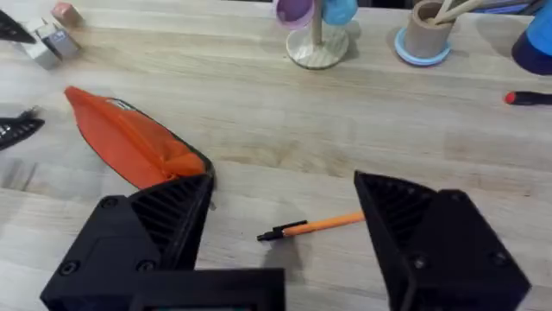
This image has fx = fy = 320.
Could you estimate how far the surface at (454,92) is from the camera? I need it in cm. 45.1 centimeters
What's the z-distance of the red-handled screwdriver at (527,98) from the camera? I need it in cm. 42.2 centimeters
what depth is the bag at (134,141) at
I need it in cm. 36.8 centimeters
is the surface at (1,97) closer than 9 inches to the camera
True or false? False
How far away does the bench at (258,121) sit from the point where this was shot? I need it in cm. 46.4 centimeters
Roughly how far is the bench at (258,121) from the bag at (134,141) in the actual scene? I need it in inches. 6.8 inches
